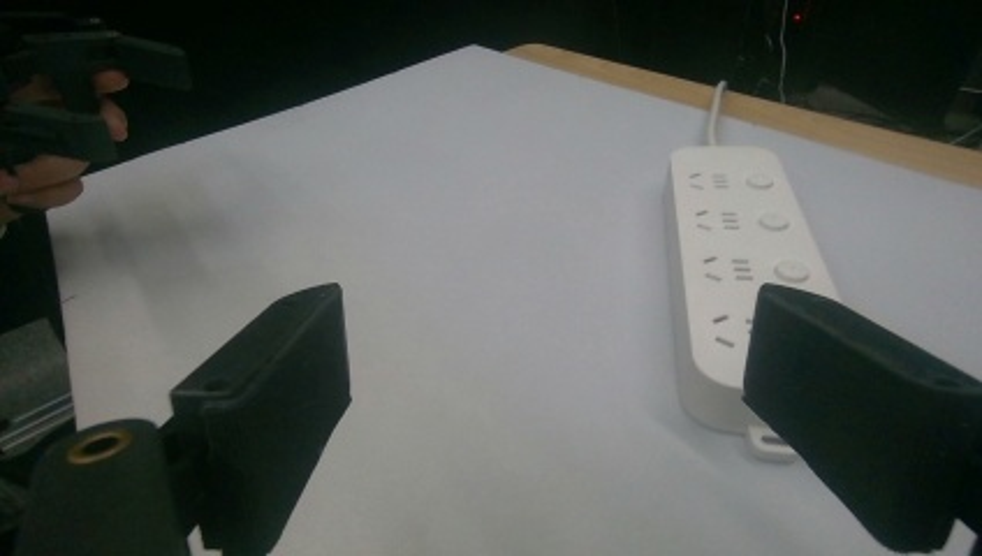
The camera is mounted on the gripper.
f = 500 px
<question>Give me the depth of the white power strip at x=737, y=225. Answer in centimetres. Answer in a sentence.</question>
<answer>Seen from the camera, the white power strip at x=737, y=225 lies at a depth of 26.7 centimeters.</answer>
